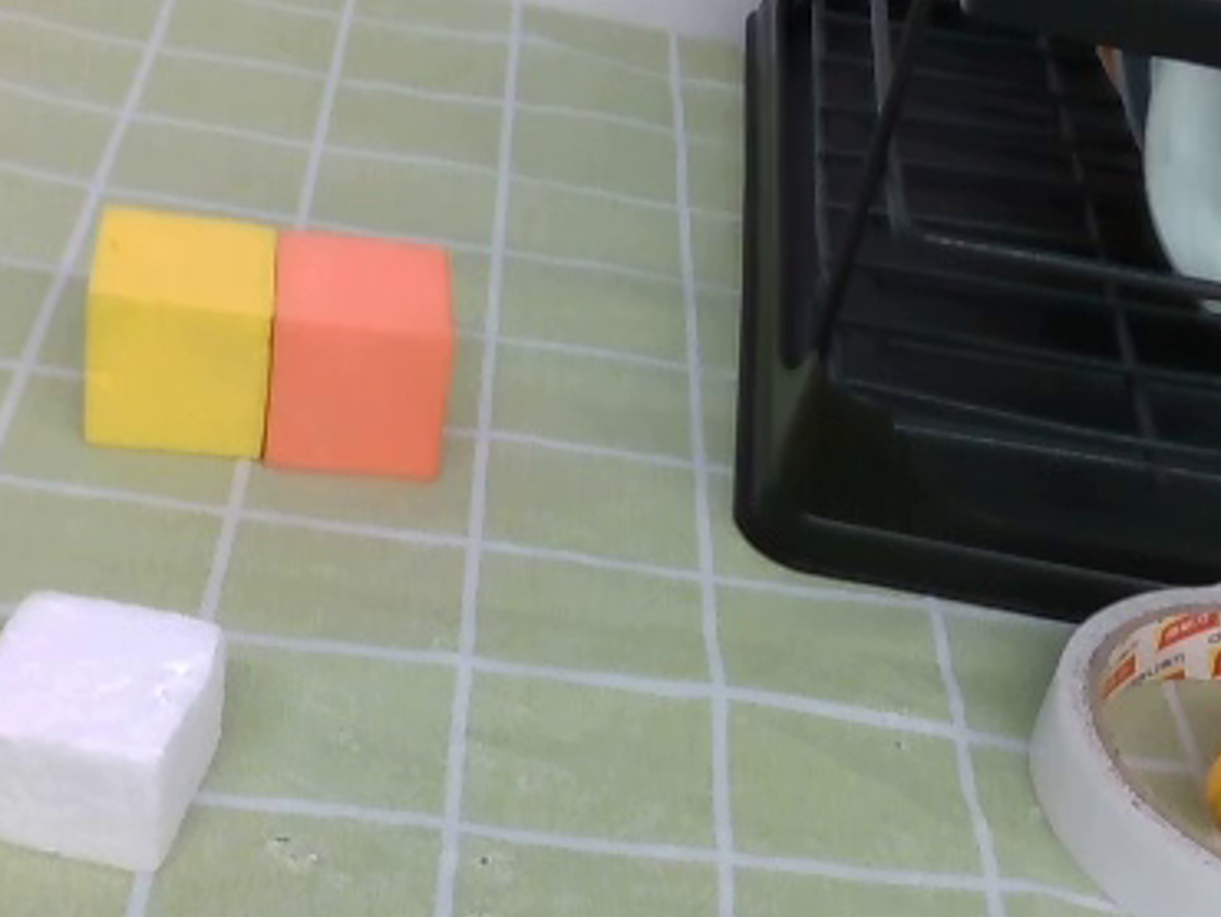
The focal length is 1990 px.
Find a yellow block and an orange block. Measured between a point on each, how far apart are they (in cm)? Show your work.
Yellow block: at (183, 288), depth ≈ 41.3 cm
Orange block: at (361, 364), depth ≈ 42.0 cm
Gap across the image ≈ 3.8 cm
Depth gap = 42.0 − 41.3 = 0.7 cm
Distance = √(gap across the image² + depth gap²) = √(3.8² + 0.7²) = 3.9 cm
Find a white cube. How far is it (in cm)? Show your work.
Position in the image: (90, 717)
Edge pixels: (61, 851), (112, 606)
Span in the image = √((112 − 61)² + (851 − 606)²) = 250 px
Physical span ≈ 4.3 cm
Distance = focal length × physical span / span in the image = 1990 × 4.3 / 250 = 34.2 cm
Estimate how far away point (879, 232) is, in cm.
51.7
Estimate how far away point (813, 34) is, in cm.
60.5
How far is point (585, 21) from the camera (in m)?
0.655
